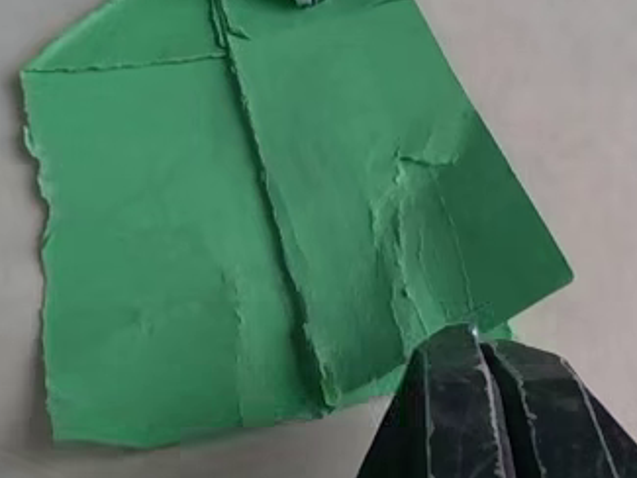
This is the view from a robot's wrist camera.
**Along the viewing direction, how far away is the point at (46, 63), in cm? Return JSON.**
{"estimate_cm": 15.1}

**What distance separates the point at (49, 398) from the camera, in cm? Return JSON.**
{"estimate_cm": 12.0}

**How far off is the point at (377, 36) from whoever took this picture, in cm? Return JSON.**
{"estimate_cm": 15.5}

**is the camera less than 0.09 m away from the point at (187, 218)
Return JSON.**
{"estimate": false}

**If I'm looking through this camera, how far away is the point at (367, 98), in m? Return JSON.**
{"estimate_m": 0.147}

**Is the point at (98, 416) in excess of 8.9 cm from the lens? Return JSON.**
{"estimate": true}

